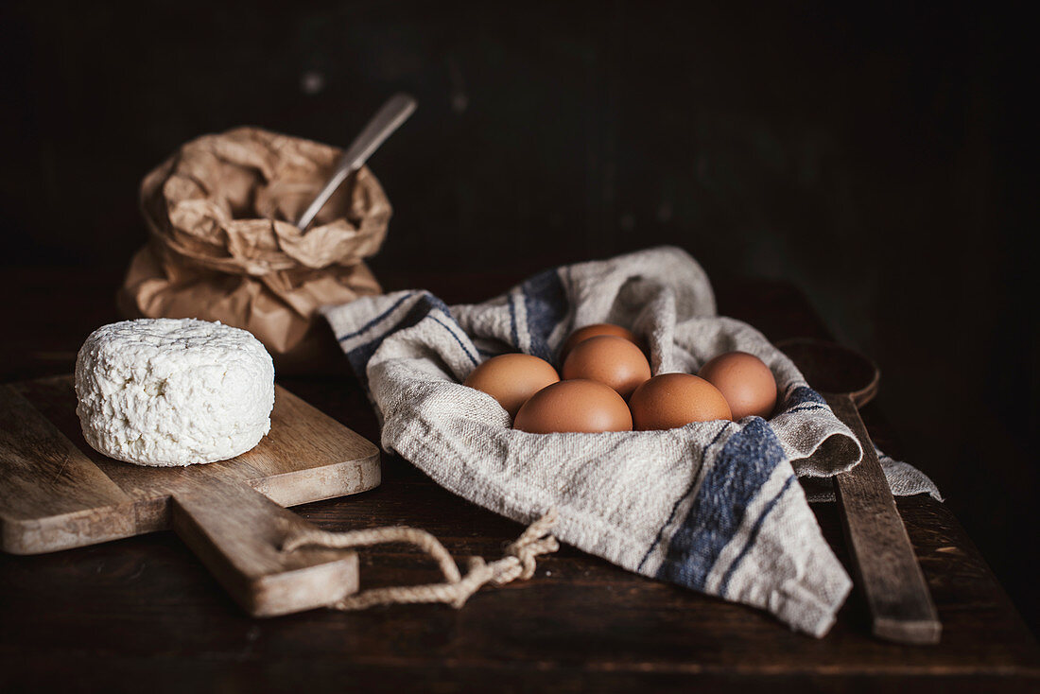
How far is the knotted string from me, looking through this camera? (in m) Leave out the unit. 0.585
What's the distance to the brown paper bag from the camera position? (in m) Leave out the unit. 0.821
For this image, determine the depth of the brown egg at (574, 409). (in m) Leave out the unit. 0.667
